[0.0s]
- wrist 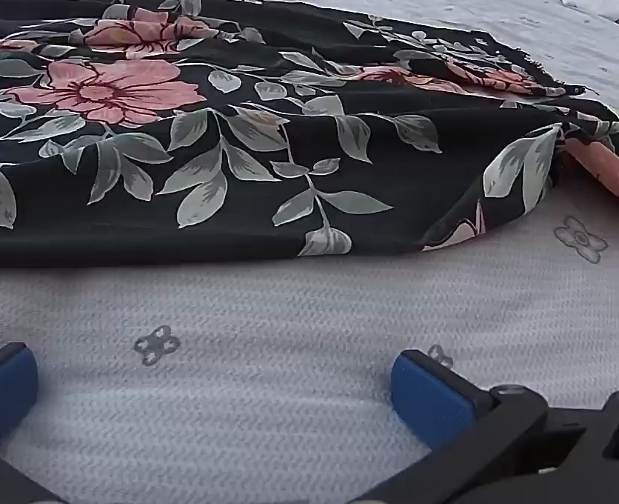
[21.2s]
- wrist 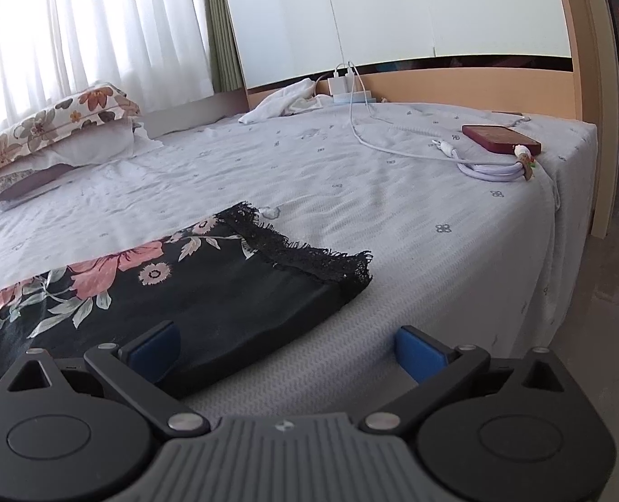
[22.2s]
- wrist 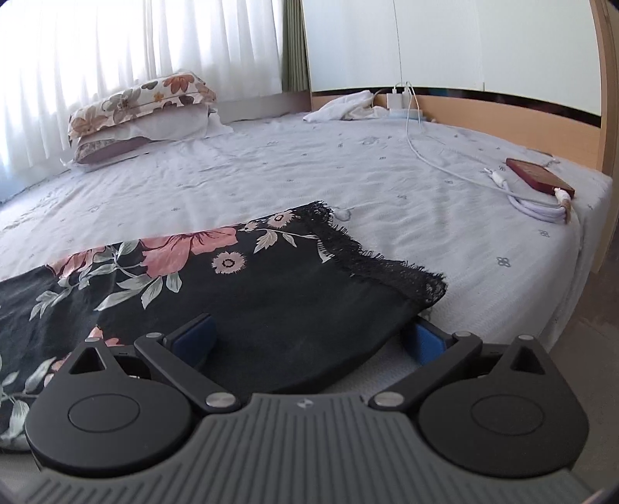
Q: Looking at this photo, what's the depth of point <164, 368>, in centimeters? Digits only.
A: 6.6
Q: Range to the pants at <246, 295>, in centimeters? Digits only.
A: 17.7
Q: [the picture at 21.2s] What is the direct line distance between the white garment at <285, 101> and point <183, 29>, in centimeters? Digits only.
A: 102.1
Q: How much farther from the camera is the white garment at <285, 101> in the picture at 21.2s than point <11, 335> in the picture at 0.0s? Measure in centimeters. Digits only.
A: 93.8
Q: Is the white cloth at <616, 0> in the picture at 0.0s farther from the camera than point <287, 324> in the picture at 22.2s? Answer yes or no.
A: yes
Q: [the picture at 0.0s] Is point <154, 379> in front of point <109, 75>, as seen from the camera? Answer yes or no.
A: yes
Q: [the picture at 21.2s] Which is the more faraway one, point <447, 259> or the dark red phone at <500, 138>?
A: dark red phone at <500, 138>
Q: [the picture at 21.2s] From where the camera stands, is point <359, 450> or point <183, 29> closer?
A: point <359, 450>
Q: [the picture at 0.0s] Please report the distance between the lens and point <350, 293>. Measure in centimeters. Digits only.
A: 17.9
